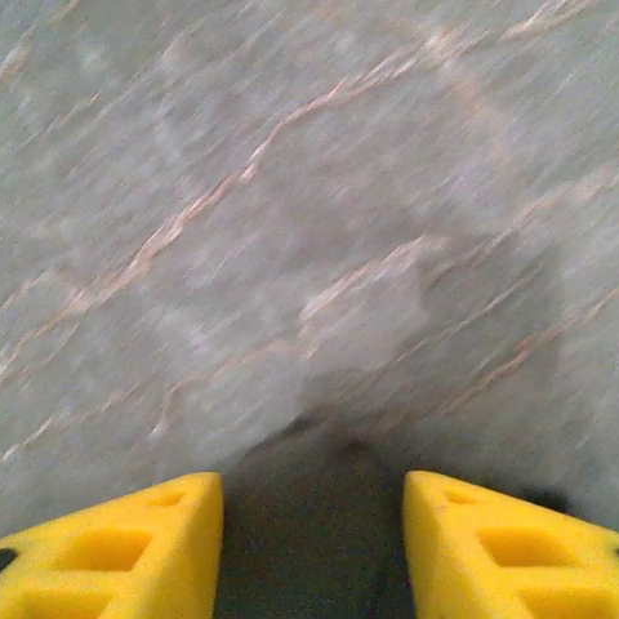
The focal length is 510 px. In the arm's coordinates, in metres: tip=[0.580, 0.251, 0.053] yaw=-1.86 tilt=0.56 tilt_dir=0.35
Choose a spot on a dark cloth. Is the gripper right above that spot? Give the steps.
Dark cloth: at (307, 542)
Spot straight below the gripper: (349, 457)
Offset right in the picture ≈ -0.009 m
Offset up in the picture ≈ -0.022 m
Picture right, in the arm's axes = (cos(yaw), sin(yaw)) = (cos(-1.86), sin(-1.86)) = (-0.285, -0.958)
Picture up, in the arm's axes = (-sin(yaw), cos(yaw)) = (0.958, -0.285)
Move = offset right × picture right + offset up × picture up = -0.009 × (-0.285, -0.958) + (-0.022) × (0.958, -0.285) = (-0.019, 0.015) m
Goal = tip + move = (0.580, 0.251) + (-0.019, 0.015) = (0.561, 0.266) m
Length of the move = √((-0.019)² + 0.015²) = 0.024 m
Lined up (within 0.02 m)? 0.024 ≥ 0.02, so no
